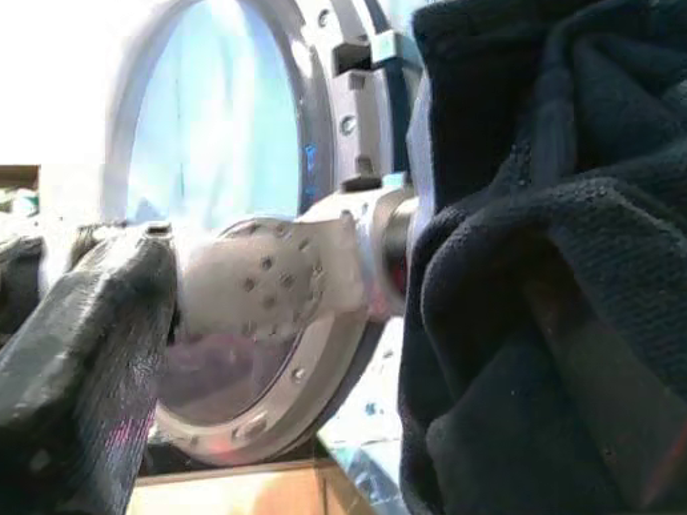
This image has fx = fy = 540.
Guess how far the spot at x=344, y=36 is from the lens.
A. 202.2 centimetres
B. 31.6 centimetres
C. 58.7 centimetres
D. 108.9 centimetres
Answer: B
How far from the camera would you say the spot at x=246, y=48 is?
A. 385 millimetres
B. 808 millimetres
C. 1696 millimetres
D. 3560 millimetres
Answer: A
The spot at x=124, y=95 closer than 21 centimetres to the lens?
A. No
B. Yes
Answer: A
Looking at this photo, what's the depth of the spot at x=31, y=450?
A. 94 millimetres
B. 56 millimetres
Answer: B
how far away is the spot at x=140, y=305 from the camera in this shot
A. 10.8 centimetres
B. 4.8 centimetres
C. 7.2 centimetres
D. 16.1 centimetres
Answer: C
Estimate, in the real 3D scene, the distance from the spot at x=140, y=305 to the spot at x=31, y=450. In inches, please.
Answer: 0.9 inches
